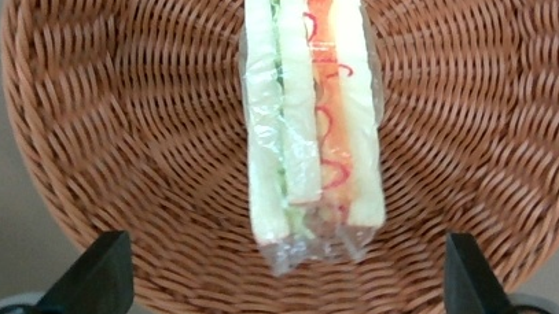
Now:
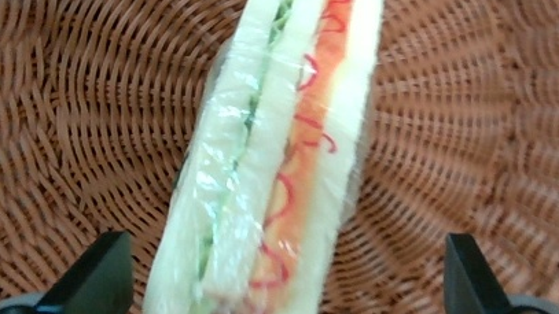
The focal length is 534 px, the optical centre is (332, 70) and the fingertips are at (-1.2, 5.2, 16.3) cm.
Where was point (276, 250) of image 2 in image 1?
[333, 158]
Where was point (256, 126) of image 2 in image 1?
[285, 79]
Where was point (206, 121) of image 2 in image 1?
[247, 90]
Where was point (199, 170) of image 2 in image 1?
[255, 125]
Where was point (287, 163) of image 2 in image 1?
[320, 97]
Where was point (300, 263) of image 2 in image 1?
[355, 161]
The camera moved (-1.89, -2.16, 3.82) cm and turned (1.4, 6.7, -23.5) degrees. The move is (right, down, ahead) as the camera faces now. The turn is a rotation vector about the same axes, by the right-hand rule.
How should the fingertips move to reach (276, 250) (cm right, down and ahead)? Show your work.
Same point in image 1: (333, 158)
Lens distortion: small
Without the rotation = (333, 158) rotated by (-1.4, -6.7, 23.5) degrees = (233, 152)
Parallax in y = 152 - 250 = -98 px
Pixels from centre = 152 - 70 = 82 px
Depth = (focal length * move down - pixels from centre * move ahead) / parallax = (534 * (-2.16) - 82 * 3.82) / (-98) = (-1153.44 - 313.24) / (-98) = -1466.68 / (-98) = 15.0 cm
Right of the camera = (x - centre x) * depth / focal length = (276 - 332) * 15.0 / 534 = -1.6 cm
Down from the camera = (y - centre y) * depth / focal length = (250 - 70) * 15.0 / 534 = 5.1 cm
From the fingertips = (right, down, depth) - fingertips = (-1.6, 5.1, 15.0) - (-1.2, 5.2, 16.3) = (-0.4, -0.1, -1.3) cm
Between the fingers? yes
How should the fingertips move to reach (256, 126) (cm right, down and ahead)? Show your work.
Same point in image 1: (285, 79)
Lens distortion: small
Without the rotation = (285, 79) rotated by (-1.4, -6.7, 23.5) degrees = (221, 59)
Parallax in y = 59 - 126 = -67 px
Pixels from centre = 59 - 70 = -11 px
Depth = (focal length * move down - pixels from centre * move ahead) / parallax = (534 * (-2.16) - (-11) * 3.82) / (-67) = (-1153.44 - (-42.02)) / (-67) = -1111.42 / (-67) = 16.6 cm
Right of the camera = (x - centre x) * depth / focal length = (256 - 332) * 16.6 / 534 = -2.4 cm
Down from the camera = (y - centre y) * depth / focal length = (126 - 70) * 16.6 / 534 = 1.7 cm
From the fingertips = (right, down, depth) - fingertips = (-2.4, 1.7, 16.6) - (-1.2, 5.2, 16.3) = (-1.2, -3.5, 0.3) cm
Between the fingers? no
